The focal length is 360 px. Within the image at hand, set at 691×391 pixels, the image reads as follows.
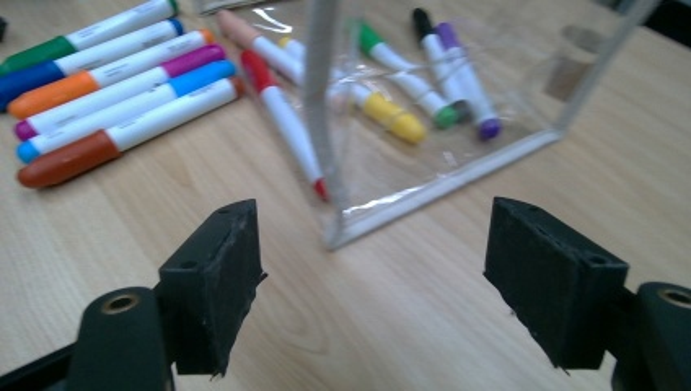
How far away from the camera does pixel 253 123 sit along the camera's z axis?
23.9cm

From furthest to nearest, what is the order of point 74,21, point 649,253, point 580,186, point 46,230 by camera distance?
point 74,21
point 580,186
point 649,253
point 46,230

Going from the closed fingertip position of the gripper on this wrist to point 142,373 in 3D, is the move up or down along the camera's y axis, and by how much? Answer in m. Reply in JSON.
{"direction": "down", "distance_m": 0.017}

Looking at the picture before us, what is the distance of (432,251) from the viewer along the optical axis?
0.664 ft

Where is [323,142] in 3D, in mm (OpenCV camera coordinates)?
(-9, -21, 143)

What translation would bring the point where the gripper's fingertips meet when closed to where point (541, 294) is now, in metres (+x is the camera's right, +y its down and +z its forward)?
(0.034, 0.015, -0.037)

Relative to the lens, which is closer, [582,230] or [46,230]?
[46,230]

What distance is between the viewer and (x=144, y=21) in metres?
0.269

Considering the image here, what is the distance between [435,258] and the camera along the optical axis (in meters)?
0.200

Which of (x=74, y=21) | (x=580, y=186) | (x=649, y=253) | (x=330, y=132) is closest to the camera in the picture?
(x=330, y=132)

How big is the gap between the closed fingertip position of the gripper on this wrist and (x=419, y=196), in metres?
0.110

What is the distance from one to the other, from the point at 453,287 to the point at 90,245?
19.1 cm

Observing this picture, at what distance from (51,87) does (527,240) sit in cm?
26.8

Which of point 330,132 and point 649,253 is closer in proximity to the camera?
point 330,132

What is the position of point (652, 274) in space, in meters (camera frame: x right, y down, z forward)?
(0.185, 0.048, 0.212)

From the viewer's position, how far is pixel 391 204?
21.1cm

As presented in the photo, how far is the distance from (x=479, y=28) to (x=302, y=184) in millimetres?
255

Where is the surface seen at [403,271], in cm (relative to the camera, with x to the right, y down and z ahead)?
(3.2, 4.1, 19.4)

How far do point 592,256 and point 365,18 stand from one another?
0.314m

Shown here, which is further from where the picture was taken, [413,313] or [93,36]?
[93,36]

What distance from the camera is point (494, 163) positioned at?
0.784 feet

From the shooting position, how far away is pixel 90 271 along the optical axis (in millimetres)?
173

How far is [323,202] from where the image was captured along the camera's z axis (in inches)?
8.32

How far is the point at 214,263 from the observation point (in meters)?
0.067

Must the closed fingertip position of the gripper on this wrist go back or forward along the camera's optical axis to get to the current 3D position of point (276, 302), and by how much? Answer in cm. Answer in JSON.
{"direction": "forward", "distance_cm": 6.4}

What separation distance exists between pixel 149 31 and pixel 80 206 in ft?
0.464

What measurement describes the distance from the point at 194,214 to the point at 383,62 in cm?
18.1
